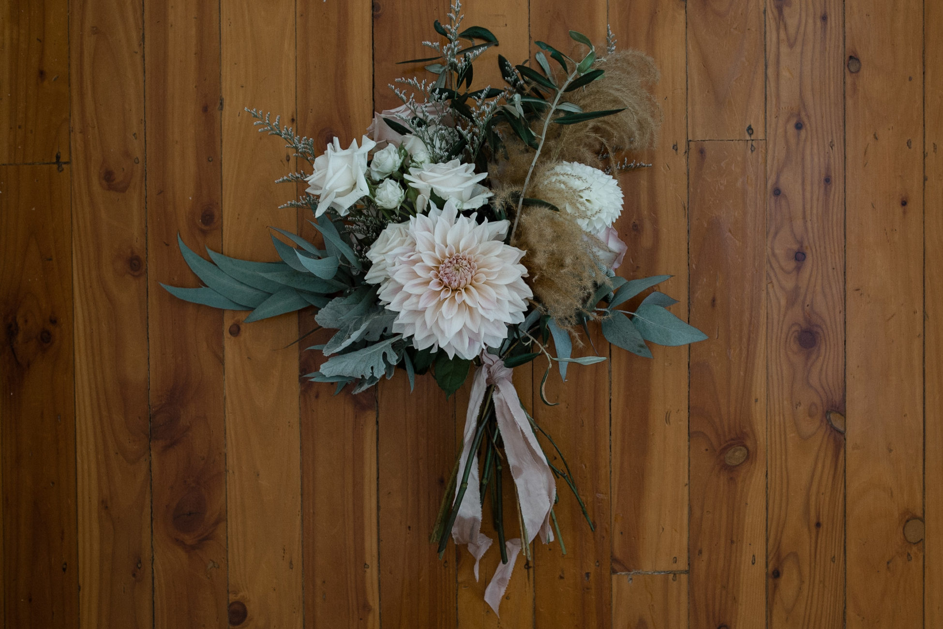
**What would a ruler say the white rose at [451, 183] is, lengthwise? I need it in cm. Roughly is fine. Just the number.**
8

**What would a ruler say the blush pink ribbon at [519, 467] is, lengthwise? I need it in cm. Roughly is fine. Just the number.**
26

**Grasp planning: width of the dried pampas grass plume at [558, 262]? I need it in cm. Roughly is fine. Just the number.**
6

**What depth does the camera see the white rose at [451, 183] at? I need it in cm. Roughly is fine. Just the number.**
59

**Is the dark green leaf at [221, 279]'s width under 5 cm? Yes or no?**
Yes.

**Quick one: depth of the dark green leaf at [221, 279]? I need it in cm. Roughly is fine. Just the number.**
73

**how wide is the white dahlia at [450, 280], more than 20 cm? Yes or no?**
No.

